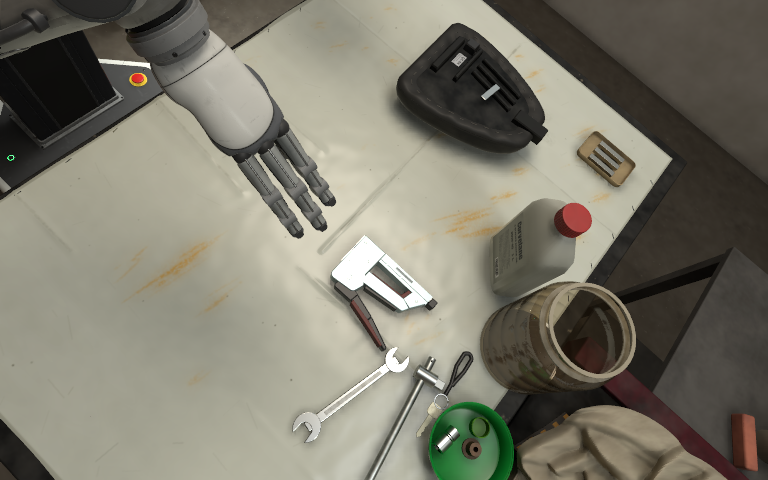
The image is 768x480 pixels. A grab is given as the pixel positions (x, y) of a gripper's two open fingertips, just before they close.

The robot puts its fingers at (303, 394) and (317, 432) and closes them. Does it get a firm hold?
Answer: No

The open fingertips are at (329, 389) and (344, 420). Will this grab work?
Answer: Yes

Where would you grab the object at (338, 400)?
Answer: [[345, 381], [360, 403]]

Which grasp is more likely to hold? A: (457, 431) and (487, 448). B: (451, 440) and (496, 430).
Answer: A

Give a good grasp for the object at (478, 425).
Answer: [[459, 430], [488, 445]]

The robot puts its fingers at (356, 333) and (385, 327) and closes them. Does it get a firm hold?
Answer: No

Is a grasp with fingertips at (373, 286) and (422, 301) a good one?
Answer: No

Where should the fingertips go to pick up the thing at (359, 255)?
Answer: [[367, 303], [403, 266]]

